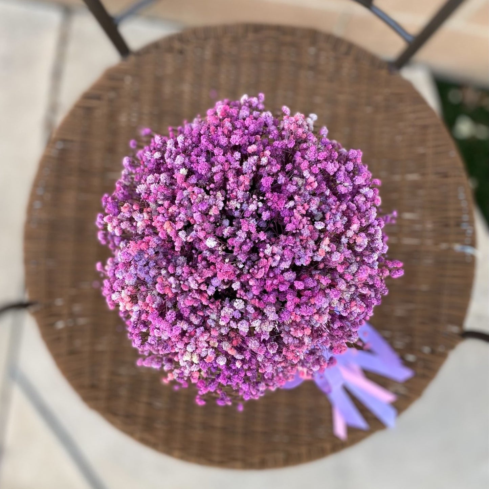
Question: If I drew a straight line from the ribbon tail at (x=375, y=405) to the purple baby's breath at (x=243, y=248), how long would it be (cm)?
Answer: About 24.2 cm

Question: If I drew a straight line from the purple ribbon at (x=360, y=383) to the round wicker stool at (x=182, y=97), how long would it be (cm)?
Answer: About 30.6 cm

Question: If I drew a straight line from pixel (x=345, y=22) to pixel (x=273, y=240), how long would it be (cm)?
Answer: About 43.6 cm

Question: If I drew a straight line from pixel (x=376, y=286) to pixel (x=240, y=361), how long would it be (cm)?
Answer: About 10.8 cm

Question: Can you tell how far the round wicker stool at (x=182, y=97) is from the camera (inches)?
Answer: About 24.8 in

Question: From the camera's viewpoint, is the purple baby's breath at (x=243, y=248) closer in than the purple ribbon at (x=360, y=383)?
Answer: Yes

